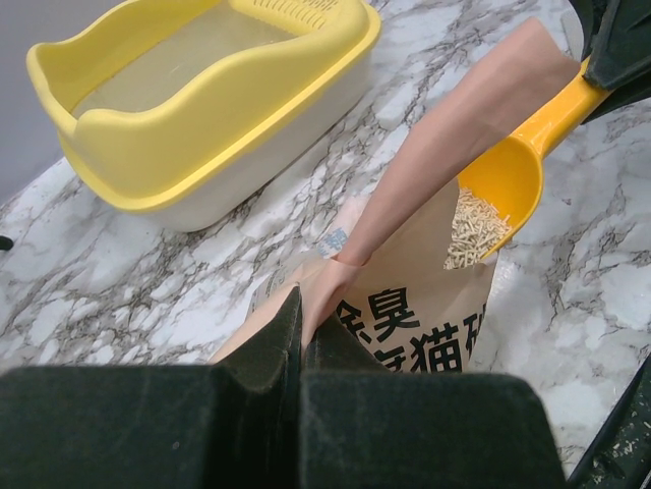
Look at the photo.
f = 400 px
| lens-to-surface at column 158, row 212 distance | 0.38 metres |
| true distance the surface at column 601, row 416 to the surface at column 576, row 157 | 0.24 metres |
| camera depth of the surface at column 70, row 239 | 0.50 metres |
| the surface at column 601, row 416 depth (from camera) | 0.27 metres |
| range to the surface at column 574, row 265 | 0.33 metres |
| the surface at column 302, row 157 depth estimate | 0.47 metres |
